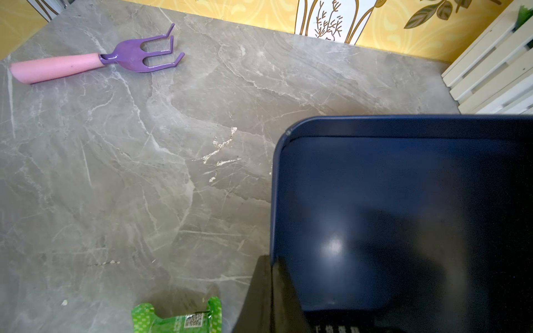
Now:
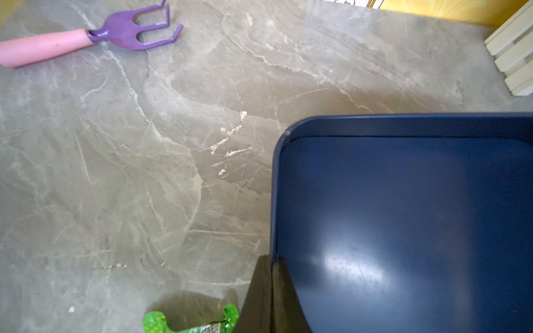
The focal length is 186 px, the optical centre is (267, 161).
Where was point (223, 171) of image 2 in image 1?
[213, 178]
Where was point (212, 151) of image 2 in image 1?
[204, 161]
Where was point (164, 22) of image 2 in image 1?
[168, 49]
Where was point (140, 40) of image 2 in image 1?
[145, 64]
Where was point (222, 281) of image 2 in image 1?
[207, 277]
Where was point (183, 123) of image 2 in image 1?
[180, 136]
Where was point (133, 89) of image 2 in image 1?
[136, 105]
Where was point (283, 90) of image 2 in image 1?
[270, 110]
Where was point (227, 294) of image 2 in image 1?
[211, 289]
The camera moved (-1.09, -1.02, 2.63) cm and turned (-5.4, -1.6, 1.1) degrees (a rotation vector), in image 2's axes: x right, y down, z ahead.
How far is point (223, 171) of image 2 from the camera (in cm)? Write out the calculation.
In image 1: (213, 178)
Lens distortion: small
With the camera's turn undone = (213, 178) rotated by (5.4, 1.6, -1.1) degrees = (219, 161)
Disparity in y = 161 - 171 = -10 px
Pixels from centre = 161 - 161 = 0 px
Depth = (focal length × move down - pixels from centre × move ahead) / disparity = (186 × (-1.02) - 0 × 2.63) / (-10) = (-189.72 - 0) / (-10) = -189.72 / (-10) = 19.0 cm
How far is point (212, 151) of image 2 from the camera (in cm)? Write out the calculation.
In image 1: (204, 161)
Lens distortion: small
With the camera's turn undone = (204, 161) rotated by (5.4, 1.6, -1.1) degrees = (209, 145)
Disparity in y = 145 - 151 = -6 px, too small to triangulate
Depth by eye ≈ 20.2 cm
